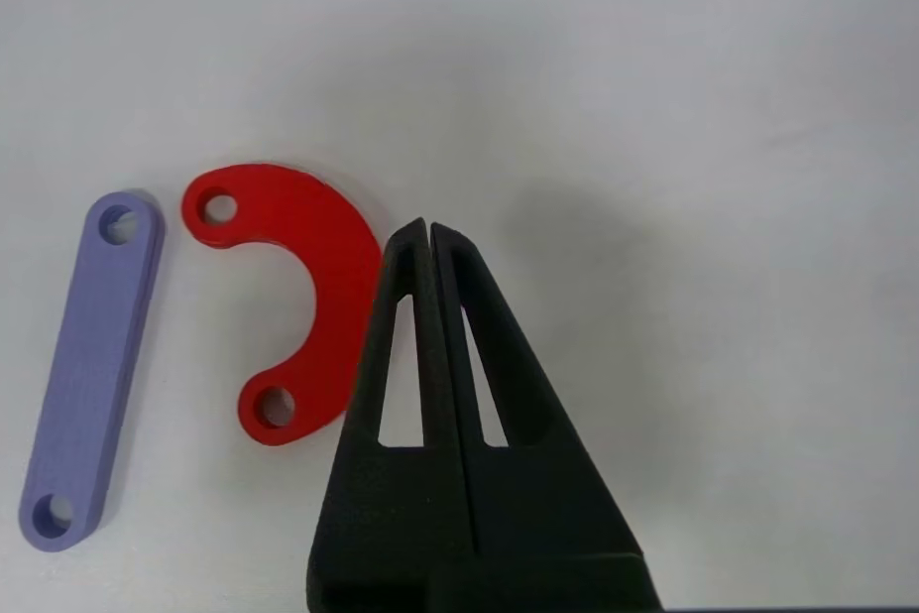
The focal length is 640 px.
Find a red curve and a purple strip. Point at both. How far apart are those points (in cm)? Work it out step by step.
Red curve: pixel (344, 290), depth ≈ 15.4 cm
Purple strip: pixel (92, 370), depth ≈ 15.5 cm
Offset across the image ≈ 6.4 cm
Depth offset = 15.5 - 15.4 = 0.1 cm
Straight-line distance = √(offset across the image² + depth offset²) = √(6.4² + 0.1²) = 6.4 cm
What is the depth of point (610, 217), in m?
0.159
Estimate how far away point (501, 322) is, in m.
0.104
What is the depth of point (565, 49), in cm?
16.7
